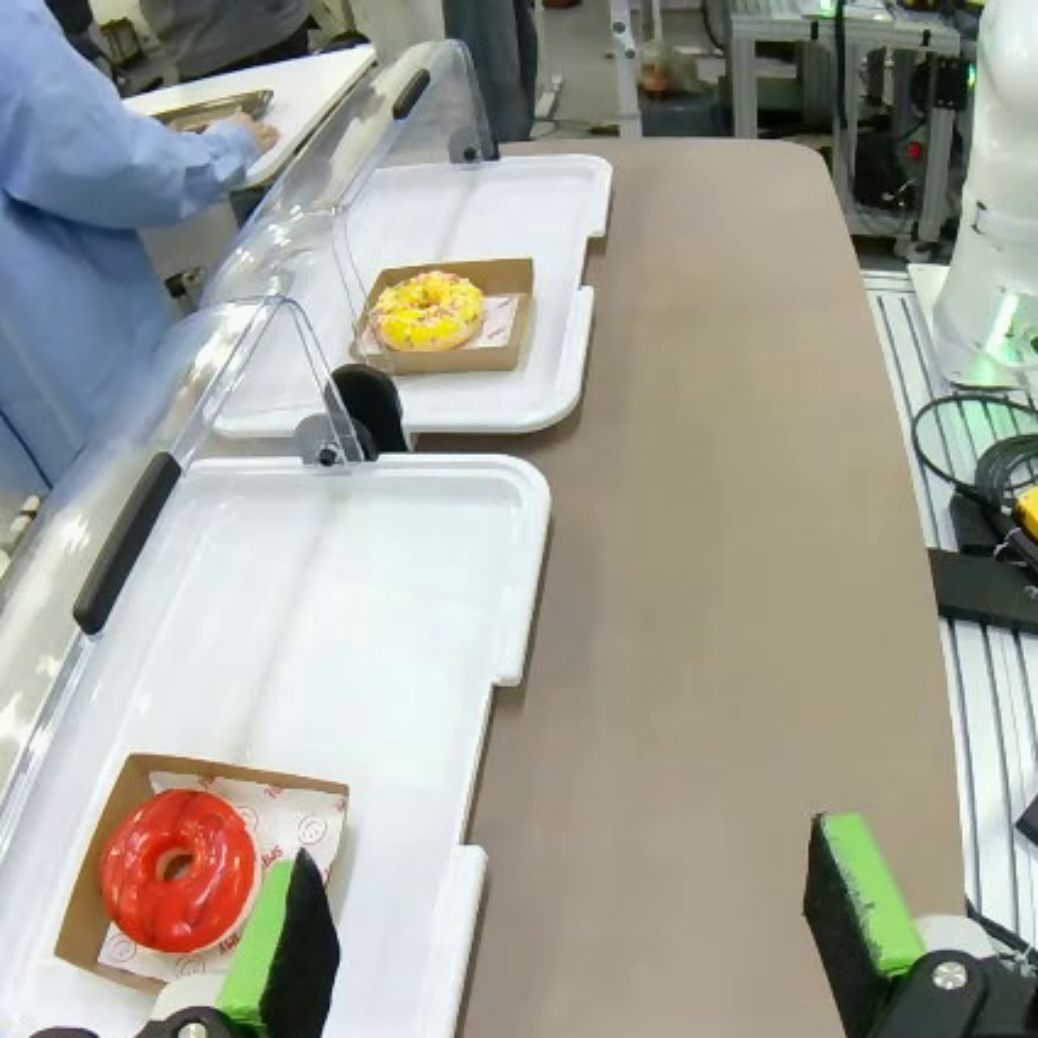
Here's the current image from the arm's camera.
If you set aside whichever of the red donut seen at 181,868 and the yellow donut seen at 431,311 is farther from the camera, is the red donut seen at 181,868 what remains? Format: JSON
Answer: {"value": "yes"}
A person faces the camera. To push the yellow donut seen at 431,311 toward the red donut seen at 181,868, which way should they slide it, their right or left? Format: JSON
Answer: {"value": "right"}
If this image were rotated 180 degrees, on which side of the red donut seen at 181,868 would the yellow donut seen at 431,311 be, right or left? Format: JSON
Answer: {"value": "left"}
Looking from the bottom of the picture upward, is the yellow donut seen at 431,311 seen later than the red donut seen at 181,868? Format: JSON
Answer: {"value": "yes"}
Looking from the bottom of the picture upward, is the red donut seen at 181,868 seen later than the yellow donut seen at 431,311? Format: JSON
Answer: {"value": "no"}
